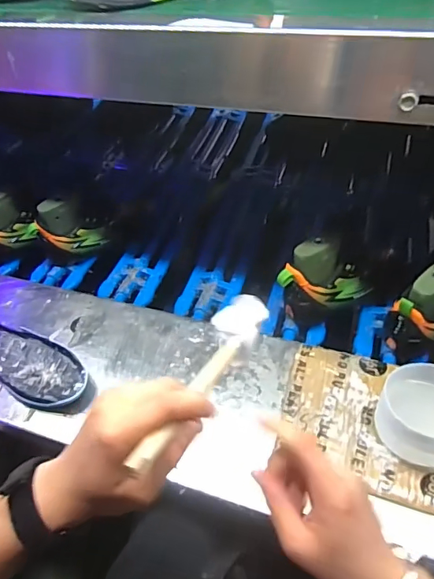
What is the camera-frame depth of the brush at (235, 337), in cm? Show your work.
Edge pixels: (262, 301), (125, 466)
Real size across the view ~ 14.4 cm
Size in the image = sqrt((262 - 125)**2 + (466 - 301)**2) = 214 px
Focal length ~ 460 px
Depth = focal length * real size / size in the image = 460 * 14.4 / 214 = 31.0 cm
